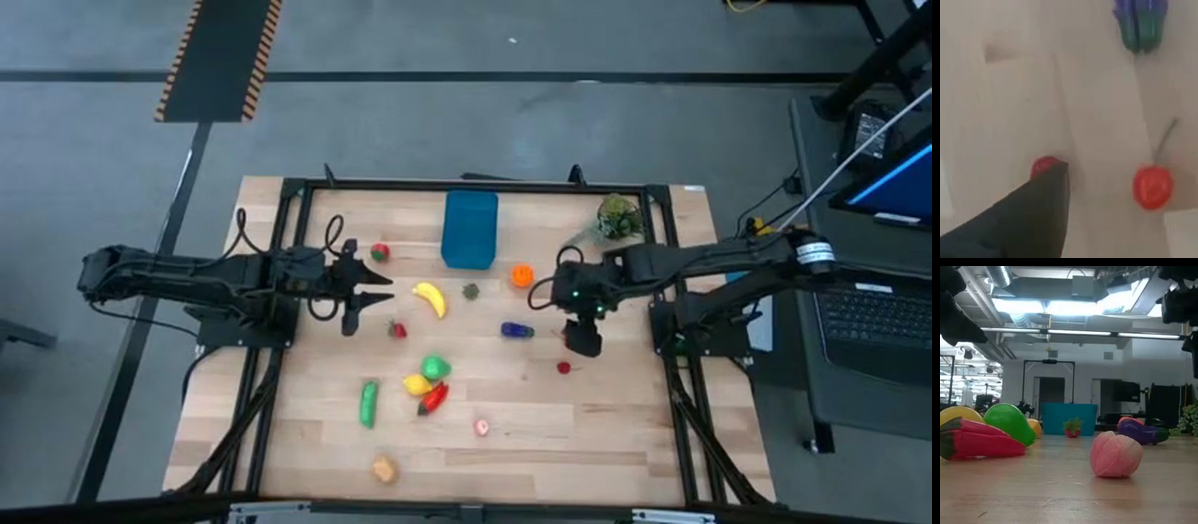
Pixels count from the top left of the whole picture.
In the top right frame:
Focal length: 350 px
The span of the small red cherry near (1152, 188) from edge to edge is 2 centimeters.
